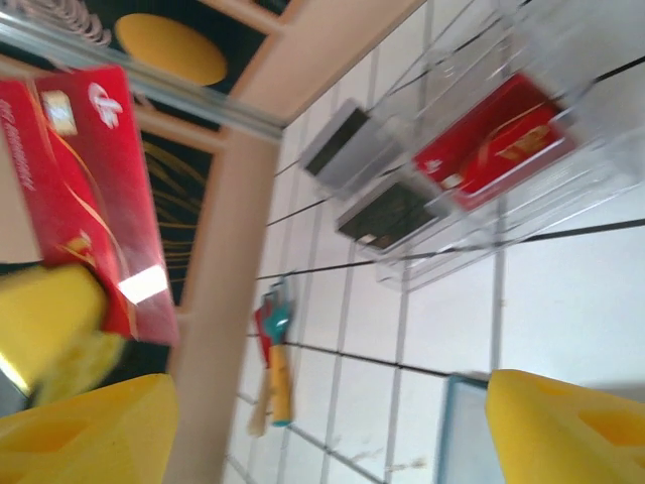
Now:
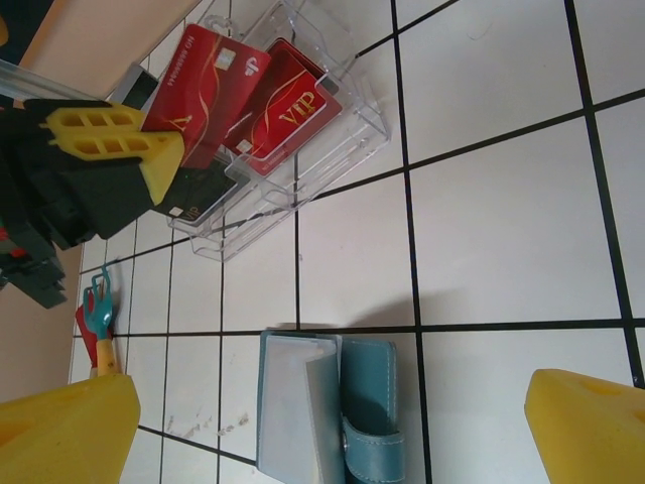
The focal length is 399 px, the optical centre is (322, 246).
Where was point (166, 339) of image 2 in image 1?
[337, 358]
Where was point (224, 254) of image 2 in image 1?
[407, 285]
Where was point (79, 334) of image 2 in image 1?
[254, 334]
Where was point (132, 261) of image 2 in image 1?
[307, 276]
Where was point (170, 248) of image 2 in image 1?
[348, 269]
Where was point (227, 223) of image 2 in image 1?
[414, 253]
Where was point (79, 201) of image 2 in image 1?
moved
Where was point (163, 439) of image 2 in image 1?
[326, 455]
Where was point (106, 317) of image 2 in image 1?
[279, 323]
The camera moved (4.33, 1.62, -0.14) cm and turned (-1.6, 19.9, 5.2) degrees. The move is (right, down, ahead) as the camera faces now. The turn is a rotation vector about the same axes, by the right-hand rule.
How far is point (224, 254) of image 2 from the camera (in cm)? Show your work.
In image 1: (407, 285)
Lens distortion: small
Without the rotation = (407, 285) rotated by (1.6, -19.9, -5.2) degrees = (270, 272)
Disparity in x = 270 - 224 = 46 px
Pixels from centre = 270 - 322 = -52 px
Depth = (focal length * move right - pixels from centre * move ahead) / disparity = (399 * 4.33 - (-52) * (-0.14)) / 46 = (1727.67 - 7.28) / 46 = 1720.39 / 46 = 37.4 cm
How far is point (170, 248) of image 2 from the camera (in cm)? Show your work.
In image 1: (348, 269)
Lens distortion: small
Without the rotation = (348, 269) rotated by (1.6, -19.9, -5.2) degrees = (208, 262)
Disparity in x = 208 - 170 = 38 px
Pixels from centre = 208 - 322 = -114 px
Depth = (focal length * move right - pixels from centre * move ahead) / disparity = (399 * 4.33 - (-114) * (-0.14)) / 38 = (1727.67 - 15.96) / 38 = 1711.71 / 38 = 45.0 cm
